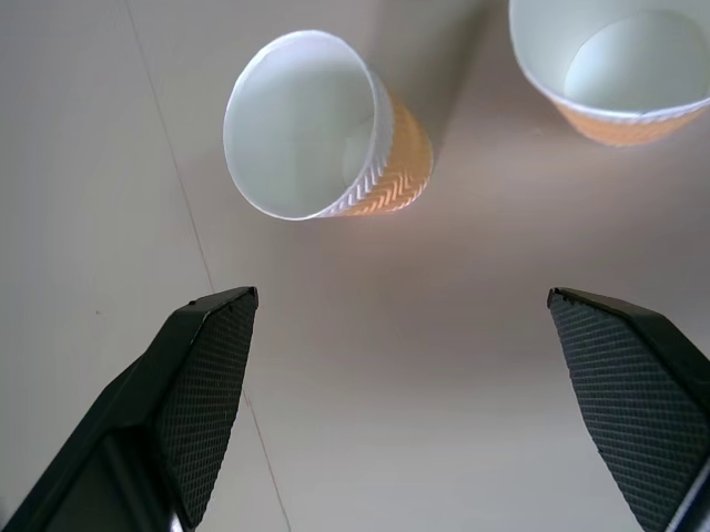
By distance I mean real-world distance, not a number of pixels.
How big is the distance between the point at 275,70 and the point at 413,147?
0.067 m

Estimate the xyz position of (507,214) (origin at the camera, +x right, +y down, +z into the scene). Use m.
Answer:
(0.076, -0.027, 0.217)

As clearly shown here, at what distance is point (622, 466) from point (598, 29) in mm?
179

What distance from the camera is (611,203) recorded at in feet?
0.635

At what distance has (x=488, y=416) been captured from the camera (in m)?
0.229

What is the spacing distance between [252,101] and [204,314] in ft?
0.456

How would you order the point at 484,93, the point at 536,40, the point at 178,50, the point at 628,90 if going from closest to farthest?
the point at 536,40 → the point at 628,90 → the point at 484,93 → the point at 178,50

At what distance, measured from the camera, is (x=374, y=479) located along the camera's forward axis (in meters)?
0.269

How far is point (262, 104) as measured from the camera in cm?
19.1

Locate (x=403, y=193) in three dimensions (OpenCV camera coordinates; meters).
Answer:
(0.023, -0.037, 0.210)

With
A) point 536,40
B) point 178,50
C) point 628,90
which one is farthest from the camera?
point 178,50

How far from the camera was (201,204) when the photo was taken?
319mm

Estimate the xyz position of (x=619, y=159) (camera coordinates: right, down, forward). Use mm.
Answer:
(116, -49, 191)

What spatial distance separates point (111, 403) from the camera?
0.060 meters

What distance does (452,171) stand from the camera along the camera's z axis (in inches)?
8.99

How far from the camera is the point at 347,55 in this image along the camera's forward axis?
17.0cm

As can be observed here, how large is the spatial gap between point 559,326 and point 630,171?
0.127 meters

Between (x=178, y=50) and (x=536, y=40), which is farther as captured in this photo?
(x=178, y=50)

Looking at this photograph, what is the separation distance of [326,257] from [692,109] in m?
0.191

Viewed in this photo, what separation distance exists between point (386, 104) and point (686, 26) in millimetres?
129

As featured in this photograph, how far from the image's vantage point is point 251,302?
0.331 feet

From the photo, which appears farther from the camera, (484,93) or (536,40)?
(484,93)

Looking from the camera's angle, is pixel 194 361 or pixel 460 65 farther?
pixel 460 65
